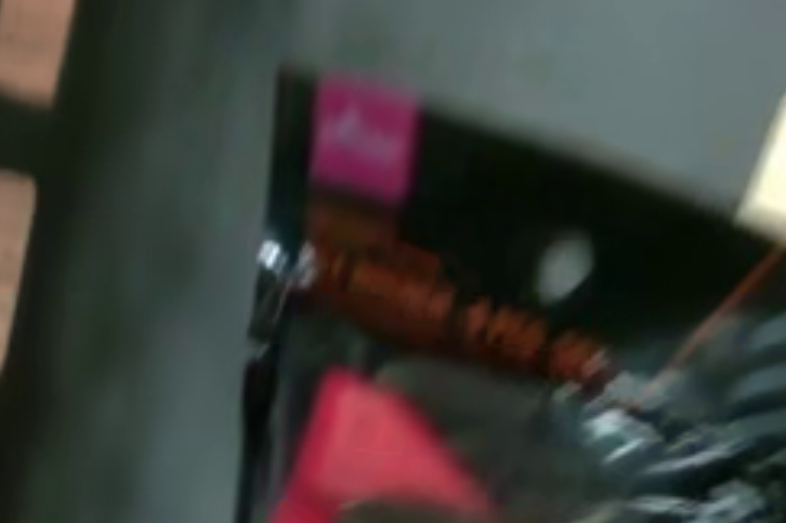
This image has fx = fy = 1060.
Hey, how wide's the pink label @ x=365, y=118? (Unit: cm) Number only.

1.3

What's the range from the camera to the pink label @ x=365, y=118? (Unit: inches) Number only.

5.1

